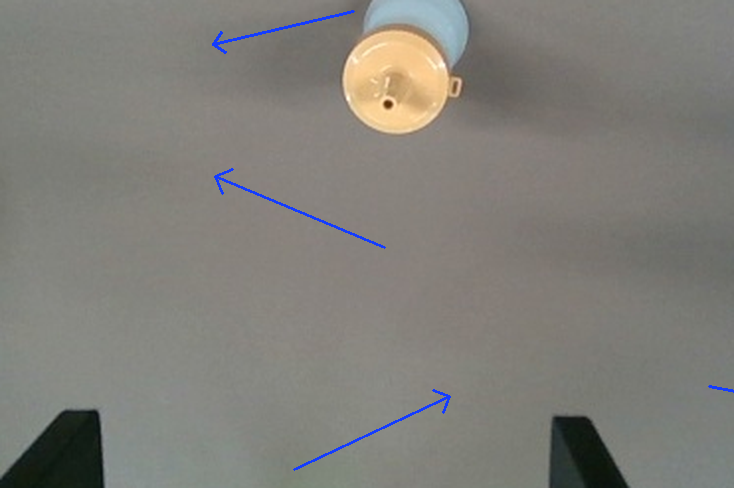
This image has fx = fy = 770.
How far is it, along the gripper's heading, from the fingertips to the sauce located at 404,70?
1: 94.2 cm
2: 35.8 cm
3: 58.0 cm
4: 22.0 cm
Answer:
4
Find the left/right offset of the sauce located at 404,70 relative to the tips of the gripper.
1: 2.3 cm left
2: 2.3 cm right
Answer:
2
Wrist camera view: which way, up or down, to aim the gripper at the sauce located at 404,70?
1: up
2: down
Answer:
1
